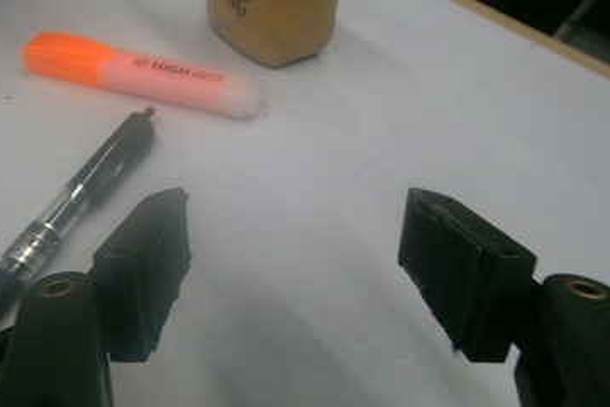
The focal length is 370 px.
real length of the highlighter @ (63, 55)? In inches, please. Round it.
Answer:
Probably 5in.
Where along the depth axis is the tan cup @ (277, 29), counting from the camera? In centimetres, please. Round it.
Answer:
I'd estimate 21cm.
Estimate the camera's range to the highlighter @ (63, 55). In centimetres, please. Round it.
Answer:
Approximately 18cm.
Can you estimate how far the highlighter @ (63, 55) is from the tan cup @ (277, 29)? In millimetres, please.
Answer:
112mm or so.
